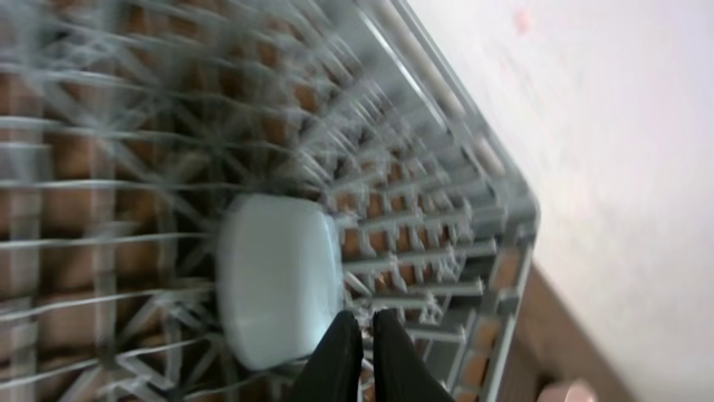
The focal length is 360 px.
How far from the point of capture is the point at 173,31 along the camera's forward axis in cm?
29.6

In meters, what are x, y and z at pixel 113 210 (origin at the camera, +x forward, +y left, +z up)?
(0.251, 0.172, -0.006)

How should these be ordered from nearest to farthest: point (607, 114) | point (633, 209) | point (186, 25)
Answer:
point (186, 25) < point (607, 114) < point (633, 209)

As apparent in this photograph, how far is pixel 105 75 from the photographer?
256 millimetres

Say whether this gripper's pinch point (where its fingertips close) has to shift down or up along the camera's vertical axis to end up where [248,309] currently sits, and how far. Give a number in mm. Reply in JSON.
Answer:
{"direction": "down", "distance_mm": 23}

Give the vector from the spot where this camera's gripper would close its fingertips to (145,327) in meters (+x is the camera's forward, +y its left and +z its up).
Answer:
(0.151, 0.146, -0.053)

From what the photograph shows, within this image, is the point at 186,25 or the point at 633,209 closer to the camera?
the point at 186,25

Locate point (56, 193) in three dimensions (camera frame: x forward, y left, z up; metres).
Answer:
(0.233, 0.197, 0.005)

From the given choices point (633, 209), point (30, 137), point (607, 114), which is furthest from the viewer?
point (633, 209)

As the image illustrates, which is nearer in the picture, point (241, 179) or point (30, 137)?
point (30, 137)

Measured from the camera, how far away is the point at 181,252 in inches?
10.65

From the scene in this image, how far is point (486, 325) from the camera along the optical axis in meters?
0.379

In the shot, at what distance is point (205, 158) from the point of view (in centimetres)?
29.1

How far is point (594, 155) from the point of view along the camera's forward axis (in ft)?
1.409

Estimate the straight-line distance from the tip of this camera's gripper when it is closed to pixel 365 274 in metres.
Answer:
0.276

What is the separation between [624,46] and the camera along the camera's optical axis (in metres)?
0.338

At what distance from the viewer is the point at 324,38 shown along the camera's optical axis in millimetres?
391

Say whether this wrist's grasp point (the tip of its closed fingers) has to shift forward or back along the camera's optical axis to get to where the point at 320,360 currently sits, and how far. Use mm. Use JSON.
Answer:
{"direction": "back", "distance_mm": 26}

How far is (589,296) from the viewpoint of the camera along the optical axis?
24.44 inches

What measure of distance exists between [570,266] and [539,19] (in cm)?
40.4

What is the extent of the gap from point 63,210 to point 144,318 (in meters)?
0.089

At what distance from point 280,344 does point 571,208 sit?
1.503ft

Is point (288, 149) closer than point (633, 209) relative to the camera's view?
Yes

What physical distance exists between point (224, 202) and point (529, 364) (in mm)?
509

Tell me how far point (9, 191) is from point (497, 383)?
0.399 metres

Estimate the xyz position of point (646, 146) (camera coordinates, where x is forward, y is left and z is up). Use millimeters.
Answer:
(395, -316, 60)

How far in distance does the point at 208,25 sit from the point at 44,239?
0.210 m
